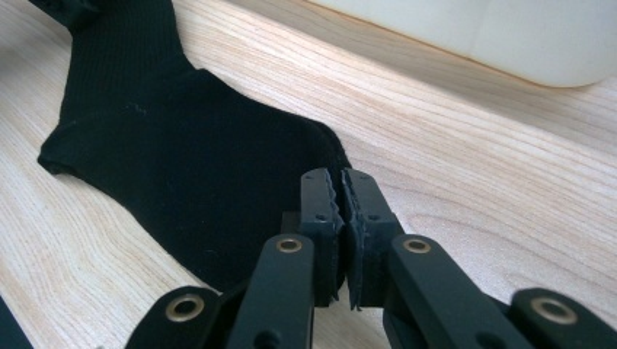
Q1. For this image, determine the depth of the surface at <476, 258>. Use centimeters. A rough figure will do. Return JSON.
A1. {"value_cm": 12}

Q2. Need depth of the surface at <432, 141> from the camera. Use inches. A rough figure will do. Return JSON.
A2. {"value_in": 6}

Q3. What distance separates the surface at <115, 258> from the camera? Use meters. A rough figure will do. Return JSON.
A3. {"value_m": 0.14}

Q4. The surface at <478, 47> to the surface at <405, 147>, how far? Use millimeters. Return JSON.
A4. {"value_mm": 59}

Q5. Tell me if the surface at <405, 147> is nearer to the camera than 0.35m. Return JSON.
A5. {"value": true}

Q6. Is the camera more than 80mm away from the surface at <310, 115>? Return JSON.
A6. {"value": true}

